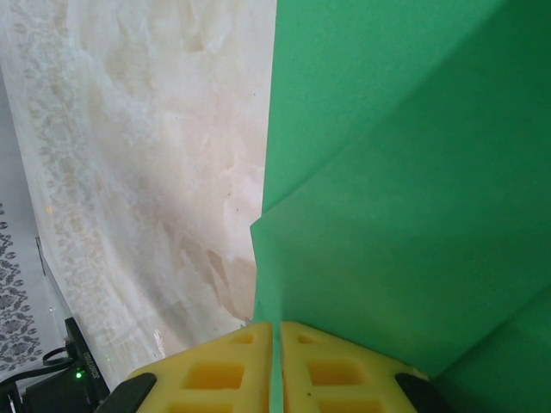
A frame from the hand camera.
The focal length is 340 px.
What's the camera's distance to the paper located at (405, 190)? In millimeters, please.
60 millimeters.
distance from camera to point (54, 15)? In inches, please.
7.7 inches.
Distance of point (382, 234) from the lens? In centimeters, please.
6.5 centimeters.
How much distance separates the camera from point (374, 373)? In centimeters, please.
6.4 centimeters.
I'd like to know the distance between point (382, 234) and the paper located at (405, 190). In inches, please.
0.4 inches.
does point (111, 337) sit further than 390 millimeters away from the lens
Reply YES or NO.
NO.
